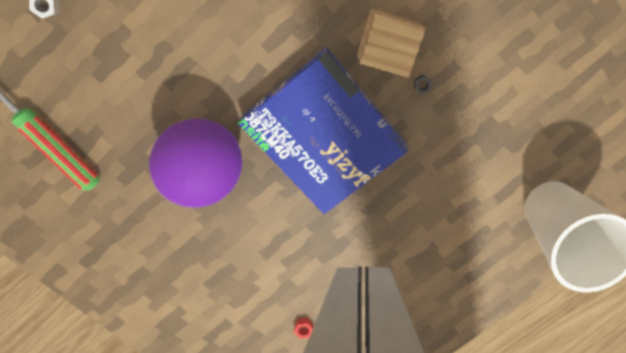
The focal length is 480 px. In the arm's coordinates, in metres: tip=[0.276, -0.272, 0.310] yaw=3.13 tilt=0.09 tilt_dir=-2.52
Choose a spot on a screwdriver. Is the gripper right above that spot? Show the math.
Screwdriver: pixel (47, 140)
Spot straight below the gripper: (340, 83)
Gap right in the picture ≈ -0.226 m
Gap up in the picture ≈ -0.043 m
Picture right, in the arm's axes = (cos(yaw), sin(yaw)) = (cos(3.13), sin(3.13)) = (-1.000, 0.012)
Picture up, in the arm's axes = (-sin(yaw), cos(yaw)) = (-0.012, -1.000)
Move = gap right × picture right + gap up × picture up = -0.226 × (-1.000, 0.012) + (-0.043) × (-0.012, -1.000) = (0.227, 0.040) m
Target = tip + move = (0.276, -0.272) + (0.227, 0.040) = (0.503, -0.232) m
Length of the move = √(0.227² + 0.040²) = 0.230 m
Lined up (within 0.02 m)? 0.230 ≥ 0.02, so no
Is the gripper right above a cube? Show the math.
Cube: pixel (390, 42)
Spot straight below the gripper: (340, 83)
Gap right in the picture ≈ 0.036 m
Gap up in the picture ≈ 0.032 m
Picture right, in the arm's axes = (cos(yaw), sin(yaw)) = (cos(3.13), sin(3.13)) = (-1.000, 0.012)
Picture up, in the arm's axes = (-sin(yaw), cos(yaw)) = (-0.012, -1.000)
Move = gap right × picture right + gap up × picture up = 0.036 × (-1.000, 0.012) + 0.032 × (-0.012, -1.000) = (-0.036, -0.032) m
Target = tip + move = (0.276, -0.272) + (-0.036, -0.032) = (0.240, -0.304) m
Length of the move = √((-0.036)² + (-0.032)²) = 0.048 m
Lined up (within 0.02 m)? 0.048 ≥ 0.02, so no
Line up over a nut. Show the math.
Nut: pixel (424, 89)
Spot straight below the gripper: (340, 83)
Gap right in the picture ≈ 0.068 m
Gap up in the picture ≈ -0.010 m
Picture right, in the arm's axes = (cos(yaw), sin(yaw)) = (cos(3.13), sin(3.13)) = (-1.000, 0.012)
Picture up, in the arm's axes = (-sin(yaw), cos(yaw)) = (-0.012, -1.000)
Move = gap right × picture right + gap up × picture up = 0.068 × (-1.000, 0.012) + (-0.010) × (-0.012, -1.000) = (-0.068, 0.011) m
Target = tip + move = (0.276, -0.272) + (-0.068, 0.011) = (0.208, -0.261) m
Length of the move = √((-0.068)² + 0.011²) = 0.069 m
Lined up to begin with (within 0.02 m)? 0.069 ≥ 0.02, so no
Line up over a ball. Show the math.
Ball: pixel (196, 162)
Spot straight below the gripper: (340, 83)
Gap right in the picture ≈ -0.101 m
Gap up in the picture ≈ -0.044 m
Picture right, in the arm's axes = (cos(yaw), sin(yaw)) = (cos(3.13), sin(3.13)) = (-1.000, 0.012)
Picture up, in the arm's axes = (-sin(yaw), cos(yaw)) = (-0.012, -1.000)
Move = gap right × picture right + gap up × picture up = -0.101 × (-1.000, 0.012) + (-0.044) × (-0.012, -1.000) = (0.102, 0.043) m
Target = tip + move = (0.276, -0.272) + (0.102, 0.043) = (0.378, -0.229) m
Length of the move = √(0.102² + 0.043²) = 0.111 m
Lined up to begin with (within 0.02 m)? 0.111 ≥ 0.02, so no
